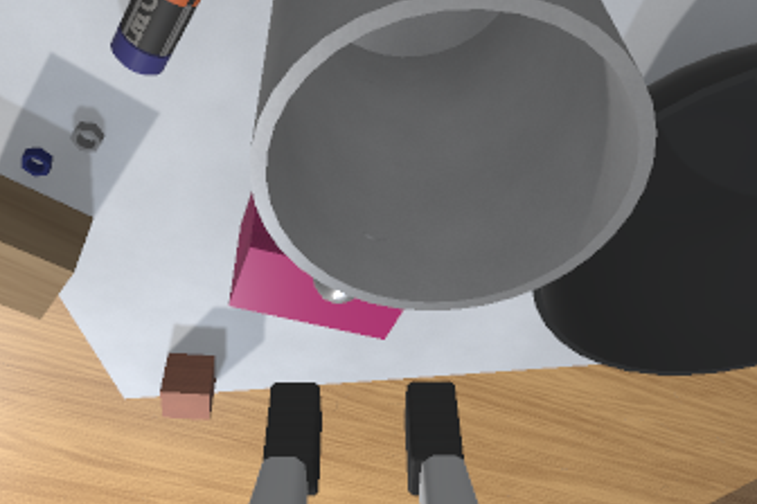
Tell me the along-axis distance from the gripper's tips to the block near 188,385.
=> approximately 5.5 inches
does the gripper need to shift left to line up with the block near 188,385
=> yes
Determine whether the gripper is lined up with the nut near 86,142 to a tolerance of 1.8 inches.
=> no
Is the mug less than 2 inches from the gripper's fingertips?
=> no
